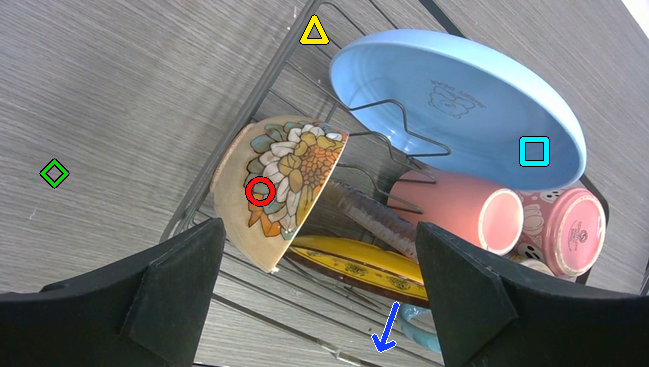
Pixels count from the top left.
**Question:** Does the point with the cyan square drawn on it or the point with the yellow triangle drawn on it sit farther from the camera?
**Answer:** point with the yellow triangle drawn on it

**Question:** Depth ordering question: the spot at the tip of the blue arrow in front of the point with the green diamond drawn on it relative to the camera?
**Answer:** no

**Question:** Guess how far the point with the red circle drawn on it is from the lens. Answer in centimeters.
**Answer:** 18.7

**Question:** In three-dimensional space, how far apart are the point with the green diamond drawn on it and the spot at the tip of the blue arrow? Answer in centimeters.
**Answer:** 36.1

